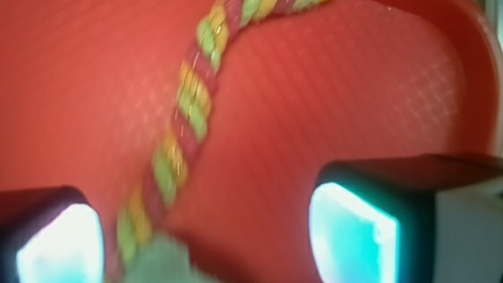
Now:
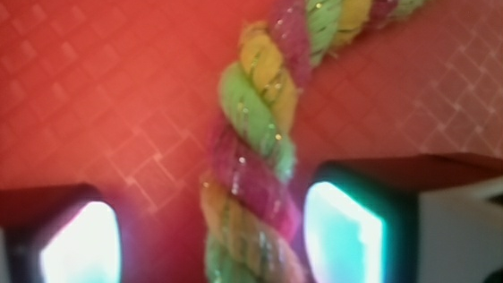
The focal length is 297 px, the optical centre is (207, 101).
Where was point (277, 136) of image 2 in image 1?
[214, 52]
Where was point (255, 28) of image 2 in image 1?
[219, 3]
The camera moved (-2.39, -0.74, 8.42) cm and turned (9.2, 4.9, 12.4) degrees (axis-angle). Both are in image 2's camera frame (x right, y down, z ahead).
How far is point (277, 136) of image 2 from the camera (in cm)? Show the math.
Same point in image 1: (214, 52)
Lens distortion: small
Without the rotation = (214, 52) rotated by (-9.2, -4.9, -12.4) degrees = (183, 102)
Parallax in x = 183 - 277 = -94 px
Pixels from centre = 183 - 207 = -24 px
Depth = (focal length · move right - pixels from centre · move ahead) / parallax = (297 · (-2.39) - (-24) · 8.42) / (-94) = (-709.83 - (-202.08)) / (-94) = -507.75 / (-94) = 5.4 cm
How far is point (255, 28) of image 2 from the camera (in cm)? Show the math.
Same point in image 1: (219, 3)
Lens distortion: small
Without the rotation = (219, 3) rotated by (-9.2, -4.9, -12.4) degrees = (178, 56)
Parallax in x = 178 - 255 = -77 px
Pixels from centre = 178 - 207 = -29 px
Depth = (focal length · move right - pixels from centre · move ahead) / parallax = (297 · (-2.39) - (-29) · 8.42) / (-77) = (-709.83 - (-244.18)) / (-77) = -465.65 / (-77) = 6.0 cm
